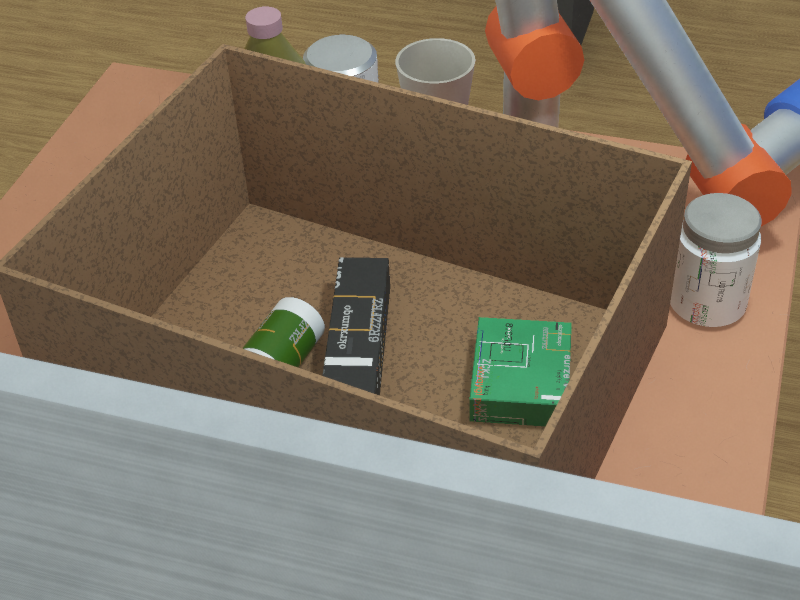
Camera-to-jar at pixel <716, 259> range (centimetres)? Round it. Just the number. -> 98
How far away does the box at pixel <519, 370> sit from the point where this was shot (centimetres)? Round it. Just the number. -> 97
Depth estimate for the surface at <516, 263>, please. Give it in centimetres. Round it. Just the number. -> 106
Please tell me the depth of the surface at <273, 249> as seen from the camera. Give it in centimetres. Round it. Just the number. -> 112
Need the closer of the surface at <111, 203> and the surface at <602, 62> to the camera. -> surface at <111, 203>
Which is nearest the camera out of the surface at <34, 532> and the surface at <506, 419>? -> surface at <34, 532>
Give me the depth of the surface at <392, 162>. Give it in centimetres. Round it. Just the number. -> 105
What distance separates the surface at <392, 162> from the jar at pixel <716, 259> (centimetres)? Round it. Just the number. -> 27
